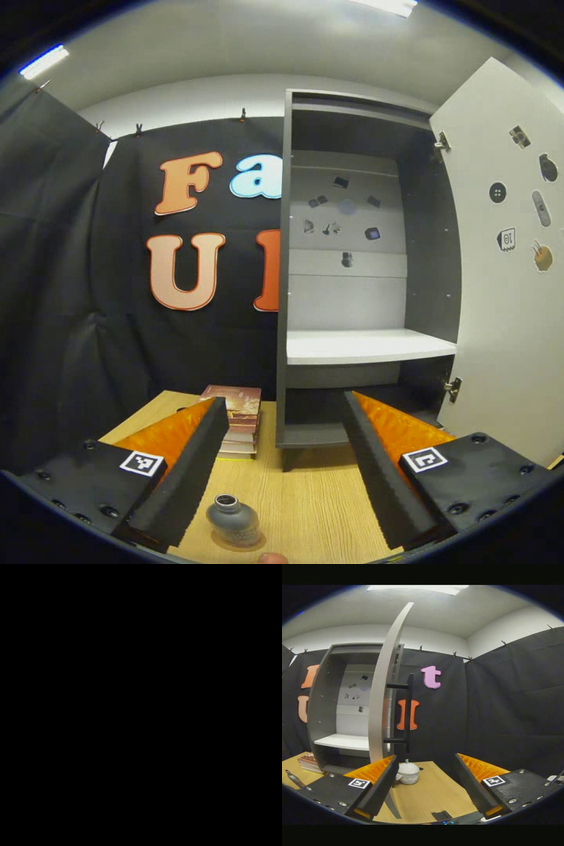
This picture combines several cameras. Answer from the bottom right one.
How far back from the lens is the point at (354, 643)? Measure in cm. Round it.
47 centimeters
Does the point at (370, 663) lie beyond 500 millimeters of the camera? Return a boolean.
true
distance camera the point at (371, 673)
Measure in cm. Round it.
77 centimeters
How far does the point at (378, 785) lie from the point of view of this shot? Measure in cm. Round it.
7 centimeters
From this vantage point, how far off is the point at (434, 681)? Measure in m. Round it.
0.87 meters
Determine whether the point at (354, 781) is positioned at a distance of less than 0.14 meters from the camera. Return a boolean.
true
